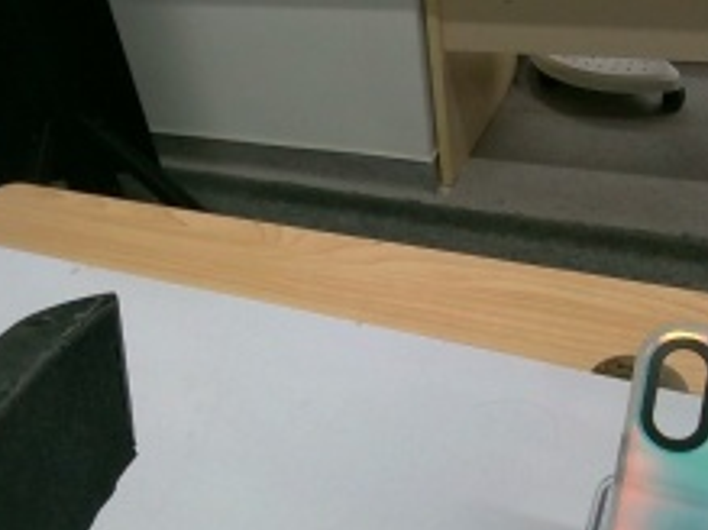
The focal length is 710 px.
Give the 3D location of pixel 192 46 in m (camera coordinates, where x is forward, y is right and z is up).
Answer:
(1.626, -0.367, 0.499)

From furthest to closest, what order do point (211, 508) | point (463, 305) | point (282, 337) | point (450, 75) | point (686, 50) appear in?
point (450, 75), point (686, 50), point (463, 305), point (282, 337), point (211, 508)

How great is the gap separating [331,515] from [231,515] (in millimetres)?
45

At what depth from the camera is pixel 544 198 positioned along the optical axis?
5.006ft

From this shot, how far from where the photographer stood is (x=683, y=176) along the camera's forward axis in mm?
1509

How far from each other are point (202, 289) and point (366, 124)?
1186 millimetres

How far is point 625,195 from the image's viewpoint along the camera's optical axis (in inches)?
58.53

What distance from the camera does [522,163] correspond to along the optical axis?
1644 mm

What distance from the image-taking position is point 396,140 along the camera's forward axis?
61.55 inches

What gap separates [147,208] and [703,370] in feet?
1.485

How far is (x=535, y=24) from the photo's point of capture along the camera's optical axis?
1.287 metres

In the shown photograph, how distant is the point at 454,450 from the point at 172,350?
0.561 feet

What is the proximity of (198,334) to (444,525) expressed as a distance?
18.4cm

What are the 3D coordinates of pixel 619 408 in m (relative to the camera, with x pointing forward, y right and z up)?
(0.317, 0.122, -0.066)

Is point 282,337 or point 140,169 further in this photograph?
point 140,169

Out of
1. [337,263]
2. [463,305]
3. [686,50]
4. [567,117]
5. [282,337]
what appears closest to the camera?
[282,337]

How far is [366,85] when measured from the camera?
58.95 inches

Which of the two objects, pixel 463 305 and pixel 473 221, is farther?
pixel 473 221

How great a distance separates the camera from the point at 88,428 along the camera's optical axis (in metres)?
0.077

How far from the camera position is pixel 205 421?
351 mm

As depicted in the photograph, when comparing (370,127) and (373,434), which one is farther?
(370,127)

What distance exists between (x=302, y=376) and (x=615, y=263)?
110.9cm

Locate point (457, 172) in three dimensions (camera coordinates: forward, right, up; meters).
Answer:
(1.634, 0.243, 0.214)
